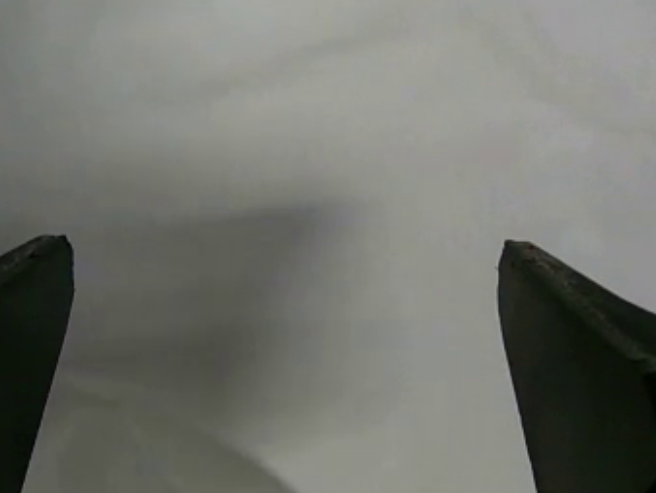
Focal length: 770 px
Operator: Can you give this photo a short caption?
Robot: Open gripper over a pale surface
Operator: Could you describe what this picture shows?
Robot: Two dark gripper fingers stand apart in front of a blurry, pale grey-white surface with a soft shadow across it.
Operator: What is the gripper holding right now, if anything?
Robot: Nothing
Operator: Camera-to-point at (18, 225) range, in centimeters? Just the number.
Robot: 17.1
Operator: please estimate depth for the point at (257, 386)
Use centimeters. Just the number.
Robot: 21.4
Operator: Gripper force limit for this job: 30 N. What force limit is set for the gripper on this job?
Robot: The gripper force limit is set to 30 N.
